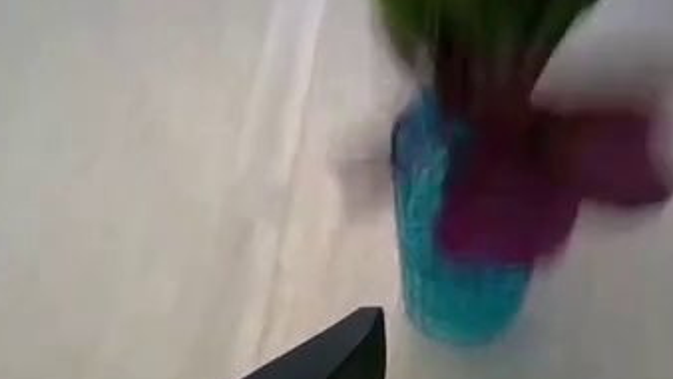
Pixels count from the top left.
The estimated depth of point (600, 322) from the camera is 278 mm.
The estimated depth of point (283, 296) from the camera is 304 mm.
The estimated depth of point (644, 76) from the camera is 351 mm.
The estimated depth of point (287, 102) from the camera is 366 mm.
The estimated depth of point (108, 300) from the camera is 313 mm.
